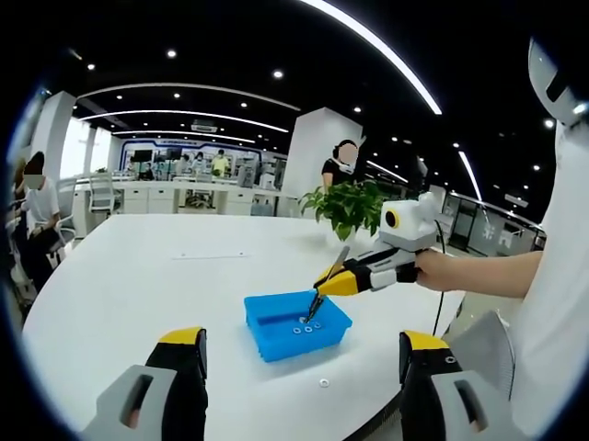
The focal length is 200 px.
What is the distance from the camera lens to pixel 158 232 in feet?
2.050

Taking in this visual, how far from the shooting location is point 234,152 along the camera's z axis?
4.774 m

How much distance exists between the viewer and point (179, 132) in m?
3.982

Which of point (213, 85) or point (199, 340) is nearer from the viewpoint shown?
point (199, 340)

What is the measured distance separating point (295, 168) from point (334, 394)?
3457 millimetres

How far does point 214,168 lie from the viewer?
14.257ft

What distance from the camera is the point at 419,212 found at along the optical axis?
0.223 metres

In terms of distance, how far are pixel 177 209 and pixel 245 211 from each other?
3.602 ft

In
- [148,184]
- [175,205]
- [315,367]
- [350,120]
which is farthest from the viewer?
[350,120]

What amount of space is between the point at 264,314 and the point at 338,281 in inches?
7.83

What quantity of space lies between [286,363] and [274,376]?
34 millimetres

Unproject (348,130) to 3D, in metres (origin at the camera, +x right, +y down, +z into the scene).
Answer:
(0.748, -1.906, 3.002)

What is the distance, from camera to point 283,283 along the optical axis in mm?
510

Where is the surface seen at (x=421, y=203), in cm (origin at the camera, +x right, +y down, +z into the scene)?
(15.2, -4.5, 22.0)

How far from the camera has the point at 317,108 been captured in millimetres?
3144

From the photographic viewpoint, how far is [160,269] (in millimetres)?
408

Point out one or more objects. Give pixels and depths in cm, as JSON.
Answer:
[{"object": "container", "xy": [271, 345], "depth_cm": 24.3}, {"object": "tweezers", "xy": [316, 304], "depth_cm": 24.5}, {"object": "potted plant", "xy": [348, 204], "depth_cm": 76.0}]
